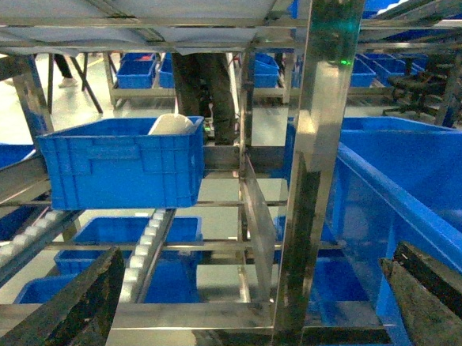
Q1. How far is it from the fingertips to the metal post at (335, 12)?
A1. 7.8 in

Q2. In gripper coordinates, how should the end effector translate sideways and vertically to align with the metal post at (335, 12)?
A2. 2.5 in right / 2.4 in up

